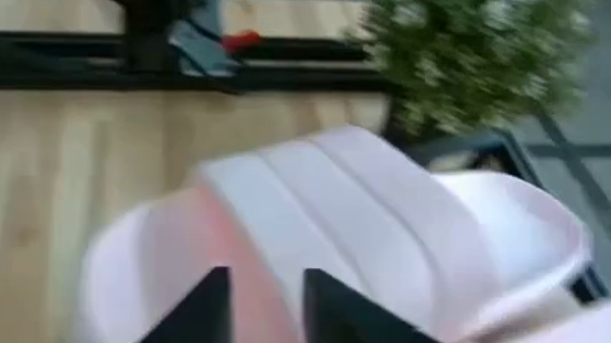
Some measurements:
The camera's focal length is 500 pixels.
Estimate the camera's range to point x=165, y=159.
about 46.7 centimetres
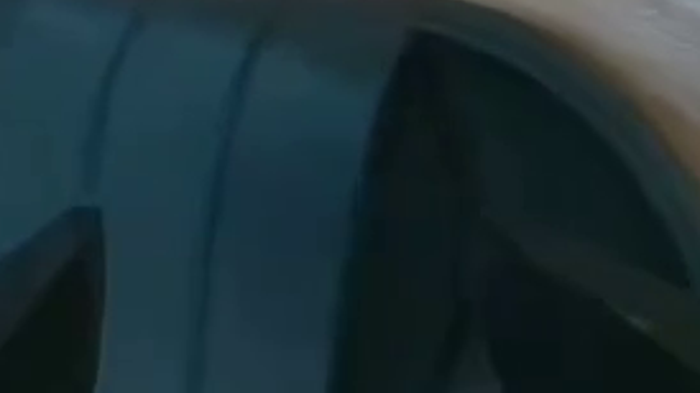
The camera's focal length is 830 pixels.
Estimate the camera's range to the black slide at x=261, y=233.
about 13.6 centimetres
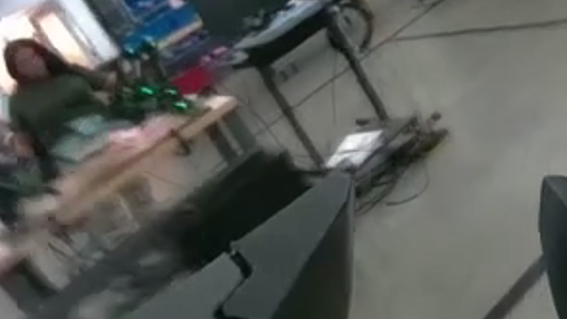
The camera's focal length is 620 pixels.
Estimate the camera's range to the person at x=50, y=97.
about 329.3 centimetres
